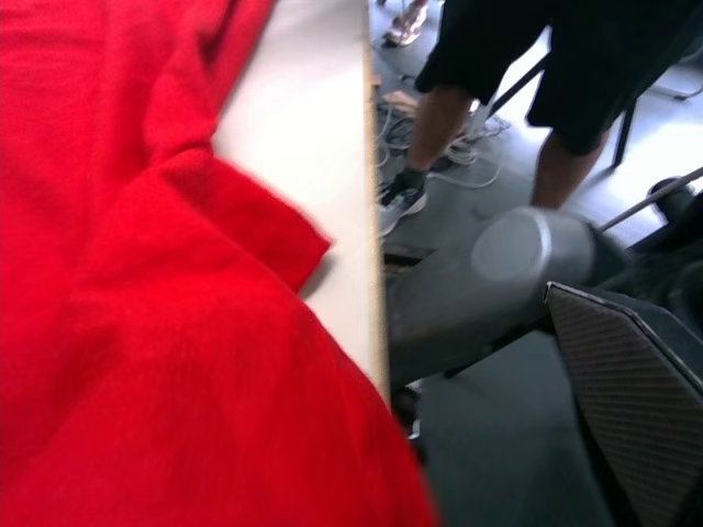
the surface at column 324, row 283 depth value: 14 centimetres.
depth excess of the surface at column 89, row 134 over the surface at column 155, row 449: 9 centimetres.
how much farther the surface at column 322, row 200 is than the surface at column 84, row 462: 9 centimetres.
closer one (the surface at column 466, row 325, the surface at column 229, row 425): The surface at column 229, row 425.
